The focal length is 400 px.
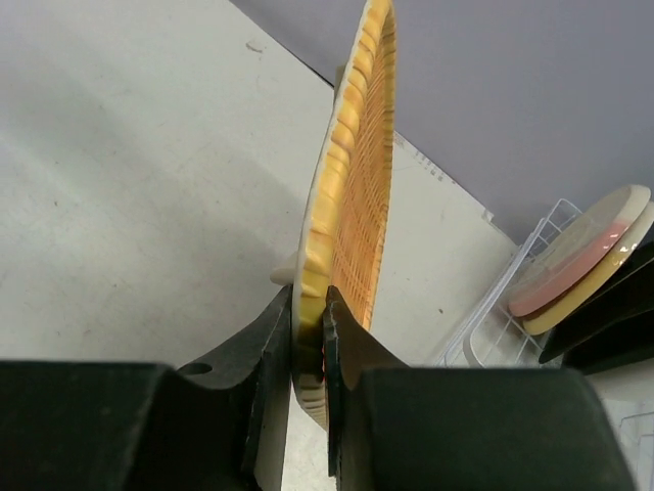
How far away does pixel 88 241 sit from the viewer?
351mm

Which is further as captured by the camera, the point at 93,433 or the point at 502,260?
the point at 502,260

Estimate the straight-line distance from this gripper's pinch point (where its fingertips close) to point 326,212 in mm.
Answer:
44

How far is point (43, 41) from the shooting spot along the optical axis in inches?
17.29

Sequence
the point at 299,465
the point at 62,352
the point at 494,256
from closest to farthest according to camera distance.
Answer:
the point at 62,352
the point at 299,465
the point at 494,256

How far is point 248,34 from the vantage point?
61.7 centimetres

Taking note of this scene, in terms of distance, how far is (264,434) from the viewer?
0.241 ft

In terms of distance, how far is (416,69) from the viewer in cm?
60.2

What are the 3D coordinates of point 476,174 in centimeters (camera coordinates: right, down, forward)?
(24.5, -12.7, 65.7)

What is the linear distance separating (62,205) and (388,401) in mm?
409

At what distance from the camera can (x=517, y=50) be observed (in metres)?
0.523

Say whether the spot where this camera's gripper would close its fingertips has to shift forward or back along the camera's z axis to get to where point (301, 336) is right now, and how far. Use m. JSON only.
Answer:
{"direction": "back", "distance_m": 0.035}

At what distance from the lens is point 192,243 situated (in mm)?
394

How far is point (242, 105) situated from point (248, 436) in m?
0.524

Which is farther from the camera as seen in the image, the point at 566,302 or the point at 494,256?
the point at 494,256

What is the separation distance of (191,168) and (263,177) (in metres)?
0.083

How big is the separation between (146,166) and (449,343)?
0.393 metres

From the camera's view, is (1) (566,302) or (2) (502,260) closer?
(1) (566,302)

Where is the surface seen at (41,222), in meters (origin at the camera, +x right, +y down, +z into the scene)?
(-0.247, -0.025, 0.342)

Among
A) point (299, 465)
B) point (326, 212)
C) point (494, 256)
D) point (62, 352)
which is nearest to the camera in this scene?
point (326, 212)

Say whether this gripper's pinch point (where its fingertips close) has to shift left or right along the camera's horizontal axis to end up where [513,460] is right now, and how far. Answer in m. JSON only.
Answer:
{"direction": "right", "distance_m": 0.020}

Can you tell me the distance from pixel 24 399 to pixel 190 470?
2.0 cm

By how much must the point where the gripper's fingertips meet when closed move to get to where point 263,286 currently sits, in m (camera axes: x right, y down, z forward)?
(-0.059, 0.019, 0.255)

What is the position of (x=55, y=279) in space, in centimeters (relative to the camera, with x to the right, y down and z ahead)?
(-22.2, 2.3, 32.4)

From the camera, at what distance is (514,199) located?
2.132 ft

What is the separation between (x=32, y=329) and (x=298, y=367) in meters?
0.284

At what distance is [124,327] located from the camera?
328 millimetres
